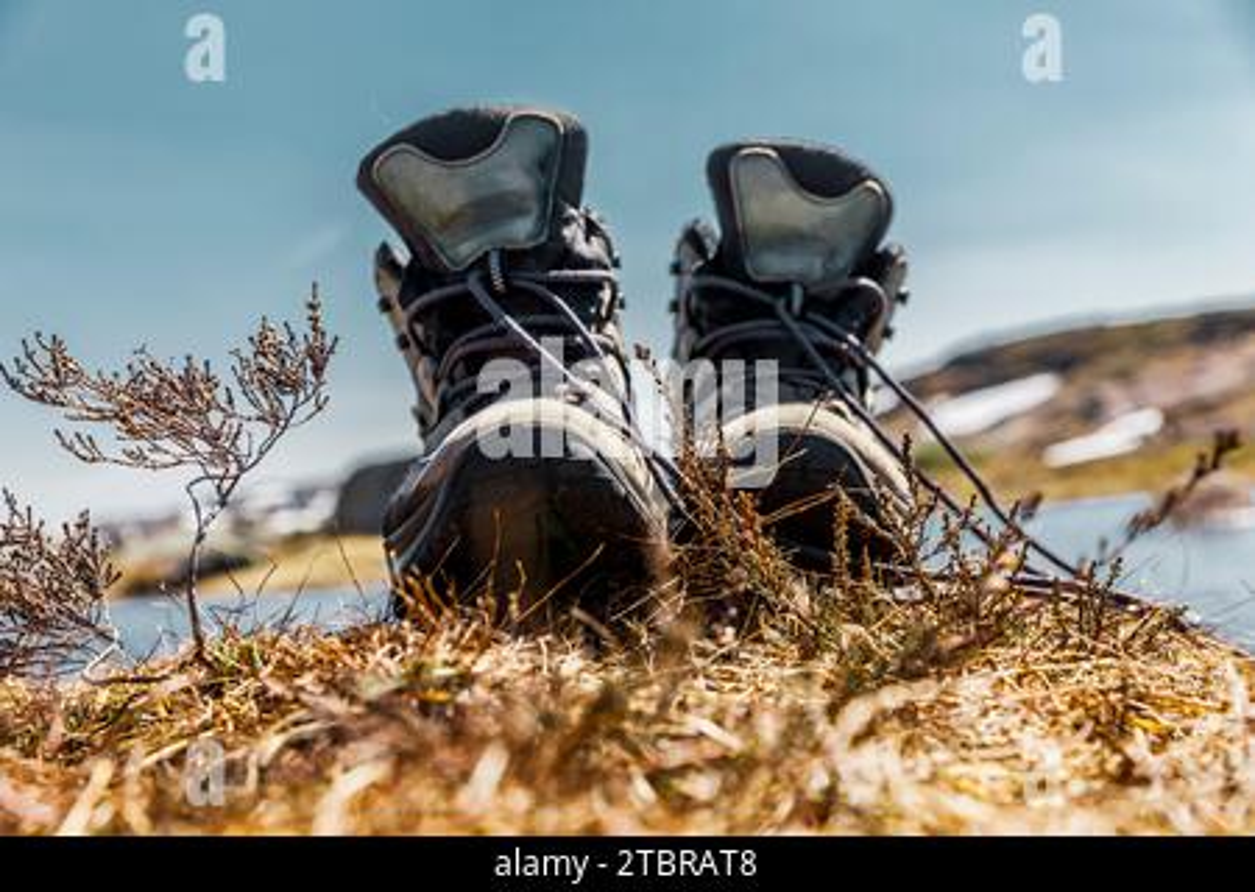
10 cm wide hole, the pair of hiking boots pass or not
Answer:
No.
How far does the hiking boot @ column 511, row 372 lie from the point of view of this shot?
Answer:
81.4 cm.
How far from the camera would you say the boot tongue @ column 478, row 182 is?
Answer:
82.6 cm.
